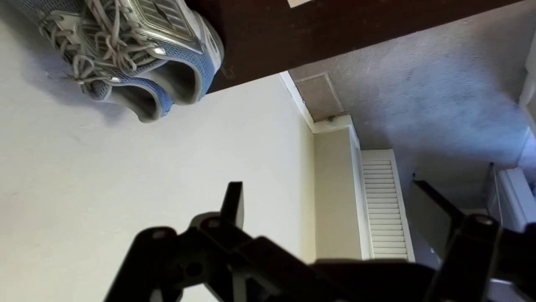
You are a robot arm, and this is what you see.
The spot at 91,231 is 10.1 in above the shelf.
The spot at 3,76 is 4.2 in above the shelf.
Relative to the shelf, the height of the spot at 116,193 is 7.3 in.
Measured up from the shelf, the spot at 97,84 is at 4.3 in.
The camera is 14.8 in above the shelf.
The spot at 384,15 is 0.0 in above the shelf.
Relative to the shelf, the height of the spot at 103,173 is 6.4 in.
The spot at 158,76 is 3.2 in above the shelf.
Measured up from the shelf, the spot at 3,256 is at 12.3 in.
